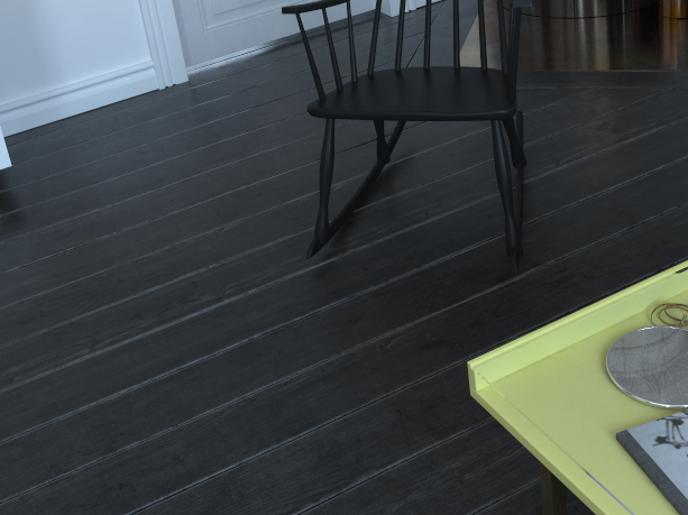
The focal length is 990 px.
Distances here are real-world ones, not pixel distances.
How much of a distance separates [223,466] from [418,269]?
29.4 inches

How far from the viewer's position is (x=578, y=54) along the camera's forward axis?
3.49m

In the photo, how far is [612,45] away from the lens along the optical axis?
11.6 feet

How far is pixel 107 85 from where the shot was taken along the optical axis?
3629 mm

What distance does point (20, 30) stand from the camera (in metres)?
3.39

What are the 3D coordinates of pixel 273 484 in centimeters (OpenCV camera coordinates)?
(-14, 42, 197)

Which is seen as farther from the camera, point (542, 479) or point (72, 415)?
point (72, 415)

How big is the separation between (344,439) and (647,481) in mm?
9240

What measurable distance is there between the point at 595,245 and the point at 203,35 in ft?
6.31

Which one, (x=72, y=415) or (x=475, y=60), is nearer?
(x=72, y=415)

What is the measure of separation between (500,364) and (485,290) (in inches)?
342

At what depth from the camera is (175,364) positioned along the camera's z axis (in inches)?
90.8

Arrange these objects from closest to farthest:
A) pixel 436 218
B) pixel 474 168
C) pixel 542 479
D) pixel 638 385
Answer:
pixel 542 479, pixel 436 218, pixel 474 168, pixel 638 385

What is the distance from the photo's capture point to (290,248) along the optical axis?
105 inches

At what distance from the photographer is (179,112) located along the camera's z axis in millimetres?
3507

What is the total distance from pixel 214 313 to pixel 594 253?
3.06 feet

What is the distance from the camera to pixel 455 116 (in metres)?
2.32

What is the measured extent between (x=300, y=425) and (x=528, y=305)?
1.99ft

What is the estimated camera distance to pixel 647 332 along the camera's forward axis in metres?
11.2

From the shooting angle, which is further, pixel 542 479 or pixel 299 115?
pixel 299 115

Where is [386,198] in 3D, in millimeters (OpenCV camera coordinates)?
(120, -168, 2820)

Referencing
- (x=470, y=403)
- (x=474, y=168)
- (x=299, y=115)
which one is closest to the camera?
(x=470, y=403)

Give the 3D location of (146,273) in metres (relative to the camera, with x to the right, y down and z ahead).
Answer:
(-0.52, 0.04, 2.64)
